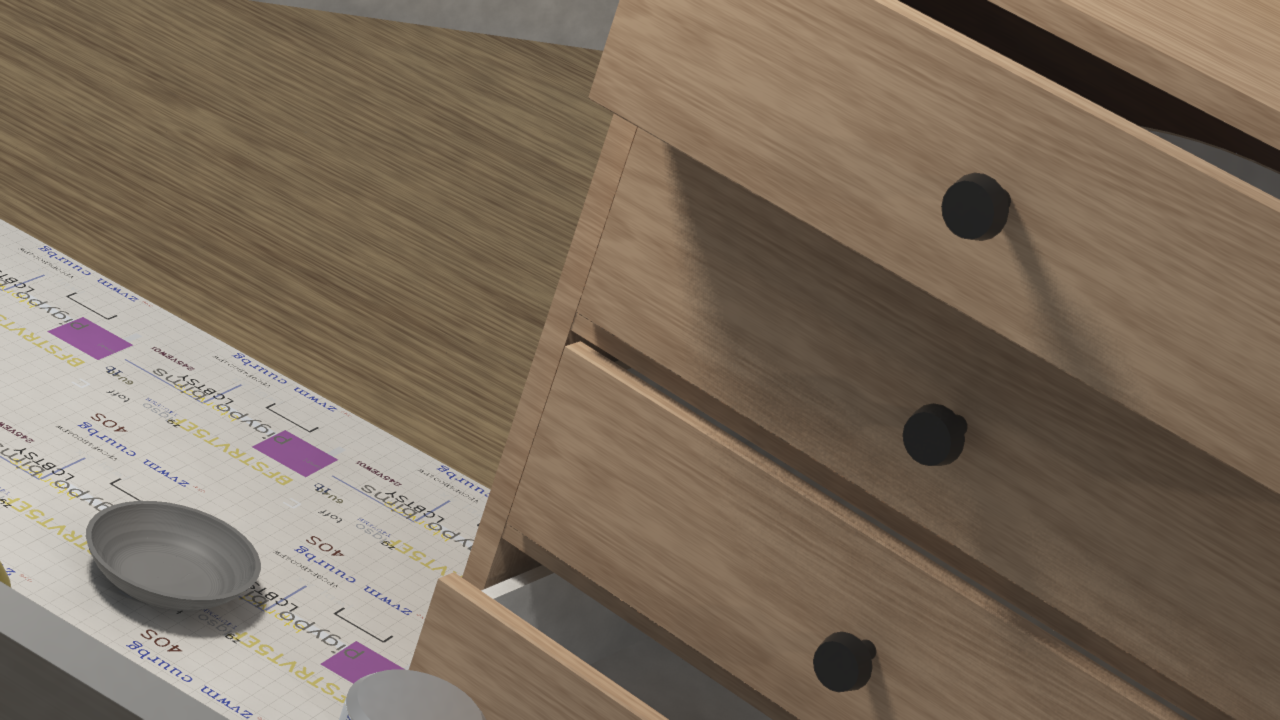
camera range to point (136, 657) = 4.8ft
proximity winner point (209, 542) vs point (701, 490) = Point (701, 490)
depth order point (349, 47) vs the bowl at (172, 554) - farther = Point (349, 47)
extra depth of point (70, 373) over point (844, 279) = 1.4ft
